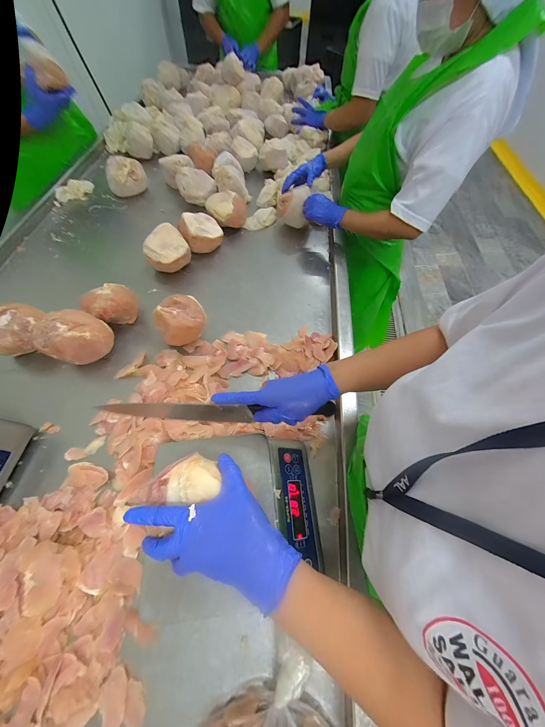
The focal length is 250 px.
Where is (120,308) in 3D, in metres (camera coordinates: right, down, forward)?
(-0.376, -0.136, 0.627)

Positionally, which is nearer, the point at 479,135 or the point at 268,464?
the point at 268,464

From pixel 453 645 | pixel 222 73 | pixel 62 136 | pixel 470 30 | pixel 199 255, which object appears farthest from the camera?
pixel 222 73

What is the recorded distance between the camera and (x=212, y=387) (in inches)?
22.85

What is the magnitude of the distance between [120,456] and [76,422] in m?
0.165

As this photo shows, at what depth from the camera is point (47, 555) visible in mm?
401

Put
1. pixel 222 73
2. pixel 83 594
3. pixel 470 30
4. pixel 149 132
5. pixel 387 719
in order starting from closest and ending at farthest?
pixel 387 719 → pixel 83 594 → pixel 470 30 → pixel 149 132 → pixel 222 73

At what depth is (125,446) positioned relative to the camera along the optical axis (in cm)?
50.3

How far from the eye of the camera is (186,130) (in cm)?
119.0

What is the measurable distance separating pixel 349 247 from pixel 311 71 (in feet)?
6.085

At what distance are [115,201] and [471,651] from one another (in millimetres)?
1349

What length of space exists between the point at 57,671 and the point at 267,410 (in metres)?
0.470

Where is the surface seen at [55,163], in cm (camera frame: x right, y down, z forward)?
(-83.9, -77.1, 98.2)

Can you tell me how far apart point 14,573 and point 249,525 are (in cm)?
41.7

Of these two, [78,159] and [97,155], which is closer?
[78,159]

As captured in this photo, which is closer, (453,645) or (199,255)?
(453,645)

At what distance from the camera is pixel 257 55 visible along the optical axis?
1883 mm

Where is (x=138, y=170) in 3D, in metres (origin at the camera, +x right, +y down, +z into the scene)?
(-0.503, -0.725, 0.957)

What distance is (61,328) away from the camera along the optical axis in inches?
21.28

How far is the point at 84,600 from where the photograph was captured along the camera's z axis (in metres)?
0.393

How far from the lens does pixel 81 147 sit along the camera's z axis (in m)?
1.051

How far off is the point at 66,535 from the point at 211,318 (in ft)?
1.742

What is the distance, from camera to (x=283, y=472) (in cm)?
43.9
